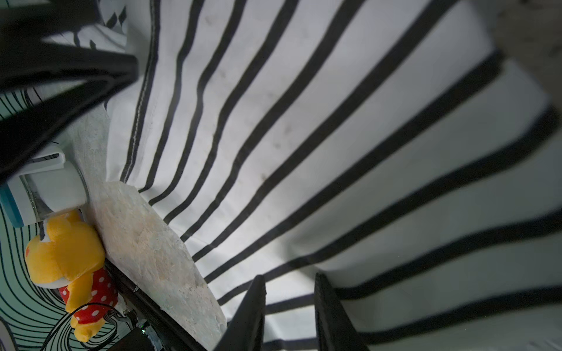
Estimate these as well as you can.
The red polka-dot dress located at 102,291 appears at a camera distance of 35.2 cm.
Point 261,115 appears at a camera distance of 8.8 cm.
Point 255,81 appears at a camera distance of 8.4 cm.
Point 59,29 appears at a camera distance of 9.4 cm.
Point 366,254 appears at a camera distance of 8.7 cm.
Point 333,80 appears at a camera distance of 6.9 cm.
